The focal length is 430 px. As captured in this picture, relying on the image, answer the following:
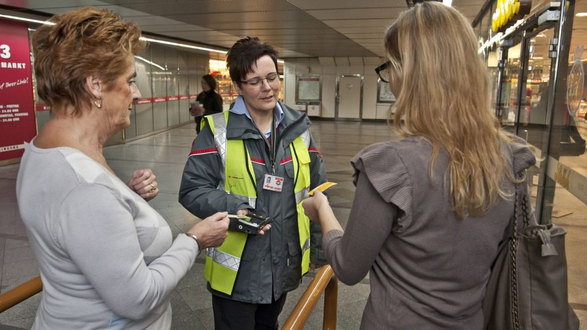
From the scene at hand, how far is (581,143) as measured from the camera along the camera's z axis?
359 centimetres

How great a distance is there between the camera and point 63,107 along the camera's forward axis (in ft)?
3.92

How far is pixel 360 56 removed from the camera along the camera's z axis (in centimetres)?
1808

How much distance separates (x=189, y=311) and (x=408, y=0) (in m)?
5.17

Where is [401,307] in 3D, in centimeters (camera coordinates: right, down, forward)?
(28, 38, 112)

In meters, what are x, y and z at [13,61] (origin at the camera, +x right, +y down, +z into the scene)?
(-5.36, -1.99, 8.15)

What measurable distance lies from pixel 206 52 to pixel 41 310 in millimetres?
15692

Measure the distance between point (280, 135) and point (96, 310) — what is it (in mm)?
1115

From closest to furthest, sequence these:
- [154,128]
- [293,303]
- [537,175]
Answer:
[293,303] < [537,175] < [154,128]

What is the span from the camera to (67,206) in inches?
40.3

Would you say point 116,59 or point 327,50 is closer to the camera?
point 116,59

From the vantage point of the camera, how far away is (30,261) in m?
3.89

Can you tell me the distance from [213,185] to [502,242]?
126 centimetres

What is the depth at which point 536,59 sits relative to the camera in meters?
4.98

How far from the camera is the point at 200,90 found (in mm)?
17750

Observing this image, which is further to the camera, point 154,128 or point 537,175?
point 154,128

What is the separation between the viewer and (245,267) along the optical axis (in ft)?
6.28

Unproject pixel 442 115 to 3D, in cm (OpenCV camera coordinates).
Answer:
(37, -12, 105)

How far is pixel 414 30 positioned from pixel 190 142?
1129 centimetres

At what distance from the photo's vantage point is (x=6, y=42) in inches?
314

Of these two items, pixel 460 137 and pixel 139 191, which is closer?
pixel 460 137

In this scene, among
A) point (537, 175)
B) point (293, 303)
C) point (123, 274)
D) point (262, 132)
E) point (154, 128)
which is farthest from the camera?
point (154, 128)

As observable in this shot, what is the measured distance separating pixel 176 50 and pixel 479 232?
15034 millimetres
